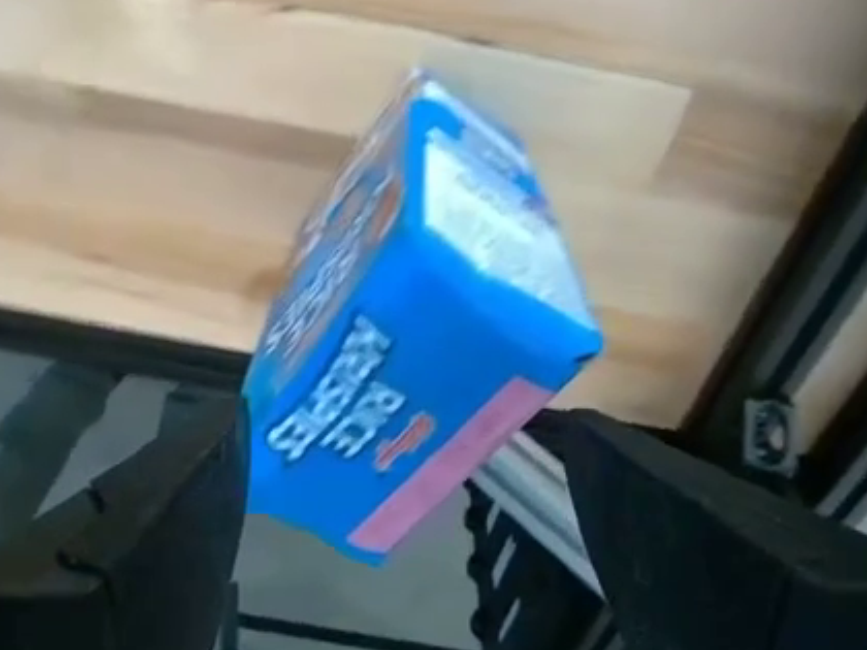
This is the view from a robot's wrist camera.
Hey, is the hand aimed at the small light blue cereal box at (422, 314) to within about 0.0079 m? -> no
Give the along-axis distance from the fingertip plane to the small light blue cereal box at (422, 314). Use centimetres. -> 0.7 cm along the approach axis.
